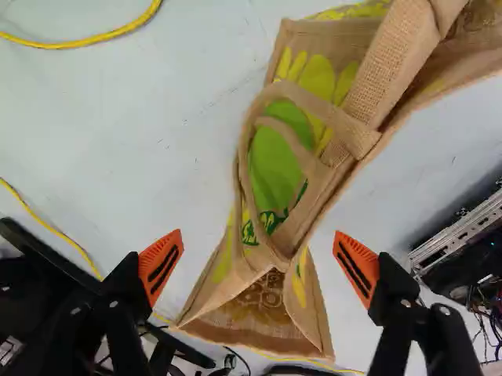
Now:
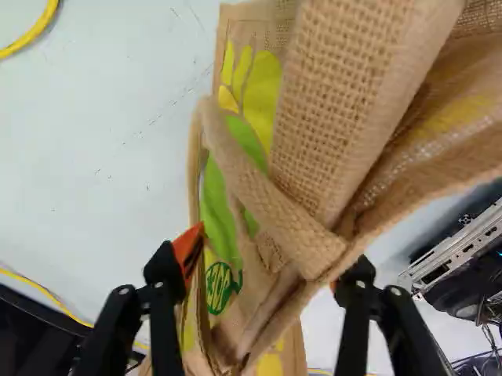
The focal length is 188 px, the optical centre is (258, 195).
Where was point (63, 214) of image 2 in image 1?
[120, 177]
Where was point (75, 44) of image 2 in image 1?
[166, 37]
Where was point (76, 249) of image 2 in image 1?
[121, 211]
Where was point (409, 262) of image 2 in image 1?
[411, 249]
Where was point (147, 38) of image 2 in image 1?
[221, 39]
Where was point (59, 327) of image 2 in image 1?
[86, 286]
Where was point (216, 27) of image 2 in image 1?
[275, 35]
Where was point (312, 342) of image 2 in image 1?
hidden
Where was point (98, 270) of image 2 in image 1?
[135, 233]
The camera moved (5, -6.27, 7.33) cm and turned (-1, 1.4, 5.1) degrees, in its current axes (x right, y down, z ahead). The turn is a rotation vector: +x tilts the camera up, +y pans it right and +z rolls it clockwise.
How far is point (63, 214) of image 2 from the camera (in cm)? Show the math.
Match in image 1: (120, 177)
Lens distortion: too large to triangulate
Depth ≈ 39.6 cm
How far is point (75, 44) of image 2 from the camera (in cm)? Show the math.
Match in image 1: (166, 37)
Lens distortion: too large to triangulate
Depth ≈ 23.5 cm
